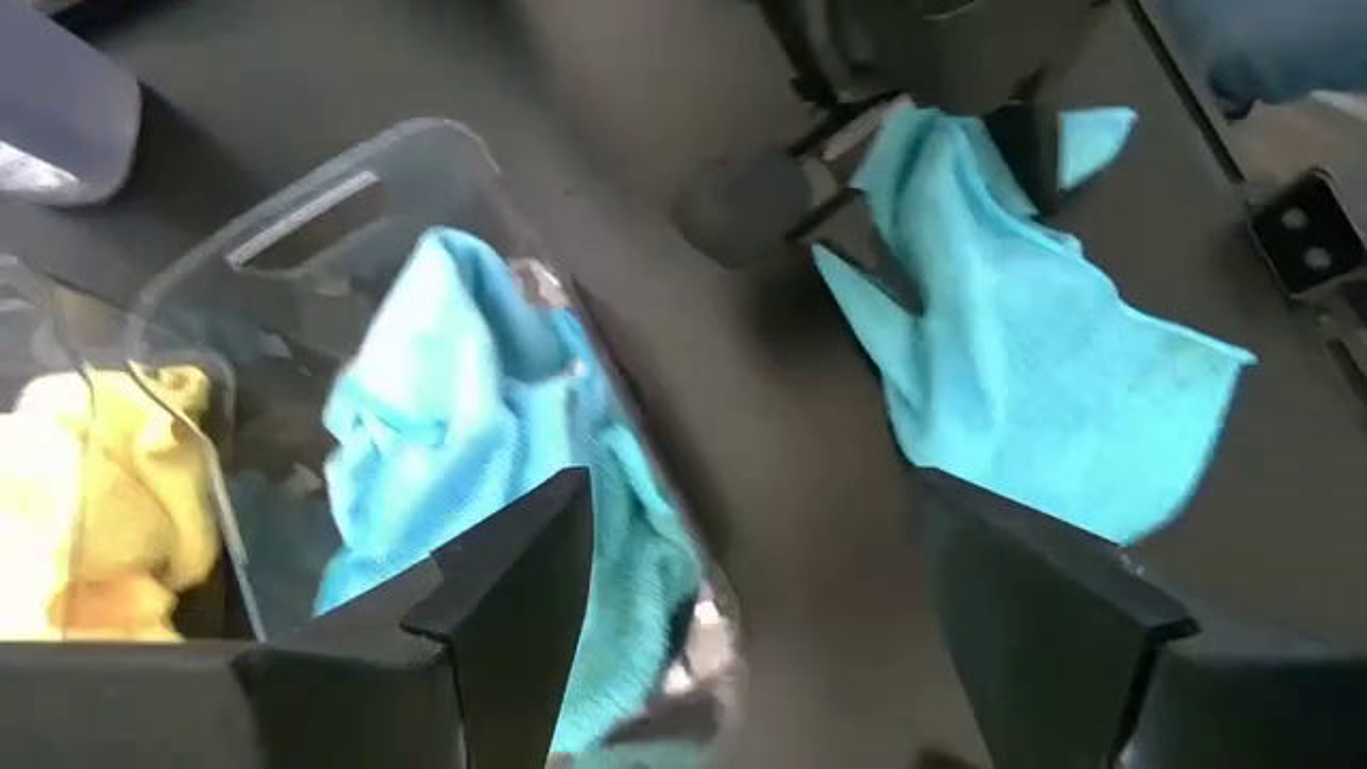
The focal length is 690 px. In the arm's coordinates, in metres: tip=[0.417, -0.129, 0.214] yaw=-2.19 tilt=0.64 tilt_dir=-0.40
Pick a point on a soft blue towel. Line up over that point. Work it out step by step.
Soft blue towel: at (1060, 394)
Spot straight below the gripper: (788, 561)
Offset right in the picture: about 0.113 m
Offset up in the picture: about 0.064 m
Picture right, in the arm's axes = (cos(yaw), sin(yaw)) = (cos(-2.19), sin(-2.19)) = (-0.580, -0.814)
Picture up, in the arm's axes = (-sin(yaw), cos(yaw)) = (0.814, -0.580)
Move = offset right * picture right + offset up * picture up = 0.113 * (-0.580, -0.814) + 0.064 * (0.814, -0.580) = (-0.013, -0.129) m
New position = tip + move = (0.417, -0.129) + (-0.013, -0.129) = (0.404, -0.258) m
Distance to move = sqrt((-0.013)^2 + (-0.129)^2) = 0.130 m
Lined up before moving (within 0.02 m)? 0.130 >= 0.02, so no
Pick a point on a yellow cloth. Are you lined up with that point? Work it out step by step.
Yellow cloth: at (107, 513)
Spot straight below the gripper: (788, 561)
Offset right in the picture: about -0.298 m
Offset up in the picture: about 0.018 m
Picture right, in the arm's axes = (cos(yaw), sin(yaw)) = (cos(-2.19), sin(-2.19)) = (-0.580, -0.814)
Picture up, in the arm's axes = (-sin(yaw), cos(yaw)) = (0.814, -0.580)
Move = offset right * picture right + offset up * picture up = -0.298 * (-0.580, -0.814) + 0.018 * (0.814, -0.580) = (0.187, 0.232) m
New position = tip + move = (0.417, -0.129) + (0.187, 0.232) = (0.604, 0.103) m
Distance to move = sqrt(0.187^2 + 0.232^2) = 0.298 m
Lined up (within 0.02 m)? 0.298 >= 0.02, so no
